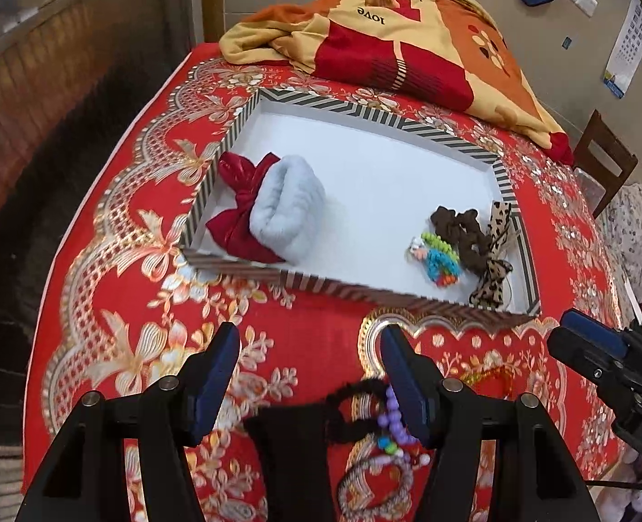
From the viewpoint of this photo, pixel column 154, row 248 is 0.217 m away.
The depth of pixel column 179, row 126 exceeds that of pixel column 275, row 189 by 0.080 m.
The camera is separated from pixel column 194, row 441 by 0.061 m.
